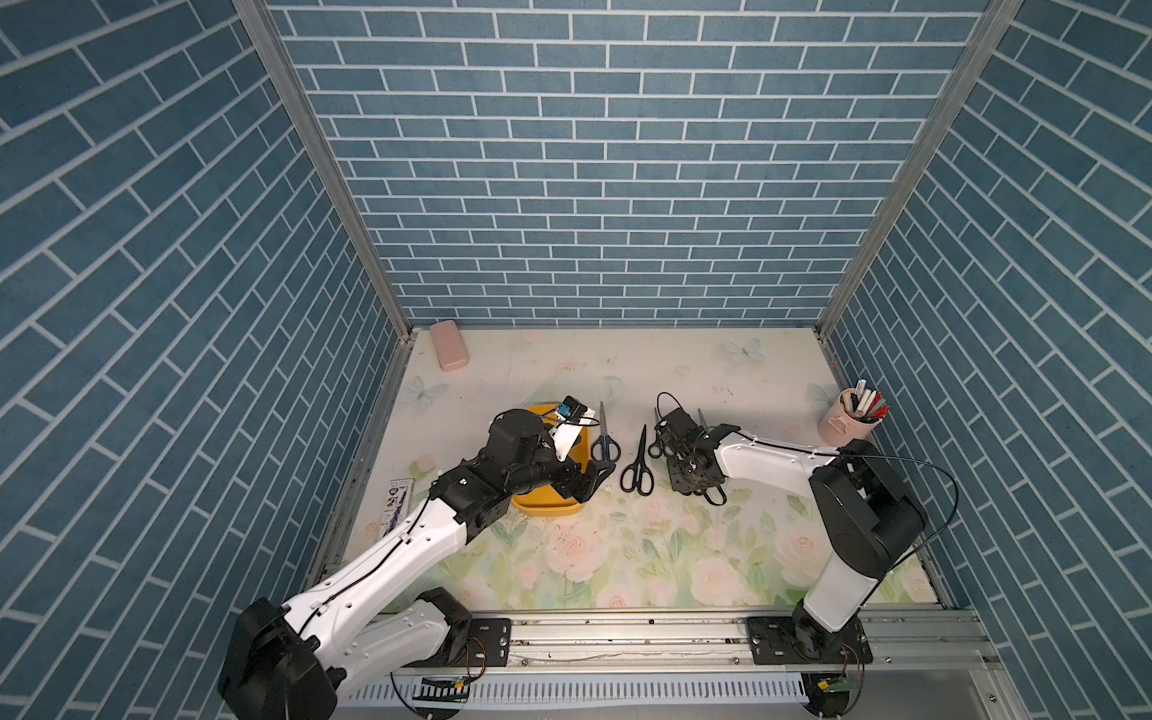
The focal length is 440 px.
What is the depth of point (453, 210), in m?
0.993
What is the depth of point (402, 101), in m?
0.823
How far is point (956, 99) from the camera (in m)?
0.803
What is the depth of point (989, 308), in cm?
75.4
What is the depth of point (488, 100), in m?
0.822
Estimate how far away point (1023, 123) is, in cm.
68.6
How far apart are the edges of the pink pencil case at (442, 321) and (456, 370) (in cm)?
17.1
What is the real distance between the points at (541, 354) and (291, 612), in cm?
82.0
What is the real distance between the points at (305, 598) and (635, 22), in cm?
91.6
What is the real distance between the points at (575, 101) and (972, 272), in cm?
77.9
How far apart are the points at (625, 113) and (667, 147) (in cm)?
11.1
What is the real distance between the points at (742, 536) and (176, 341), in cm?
96.7
